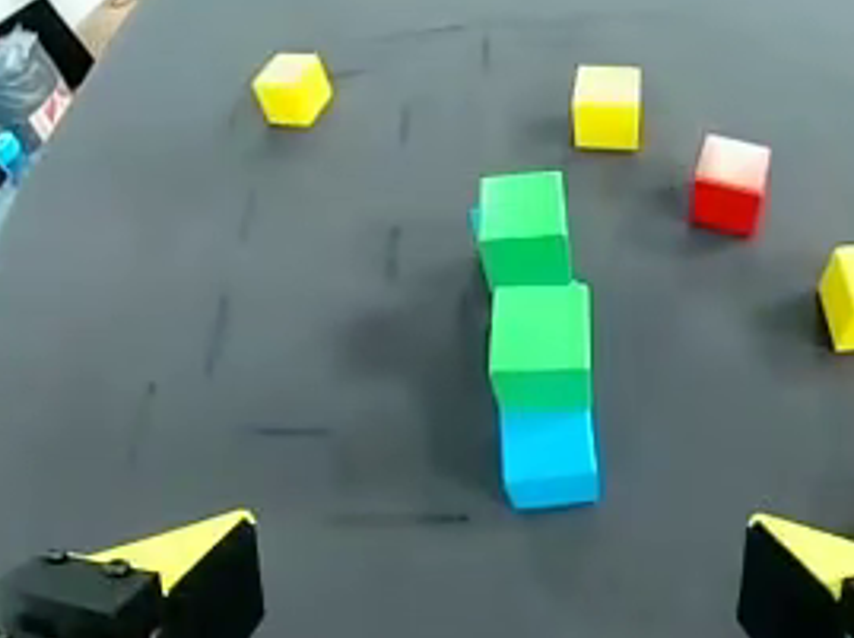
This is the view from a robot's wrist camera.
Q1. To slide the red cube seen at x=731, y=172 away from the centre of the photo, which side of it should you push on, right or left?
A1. Left.

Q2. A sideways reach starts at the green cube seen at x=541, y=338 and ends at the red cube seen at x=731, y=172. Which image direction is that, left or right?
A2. Right.

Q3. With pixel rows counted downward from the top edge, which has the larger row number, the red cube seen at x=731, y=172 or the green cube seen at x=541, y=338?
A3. The green cube.

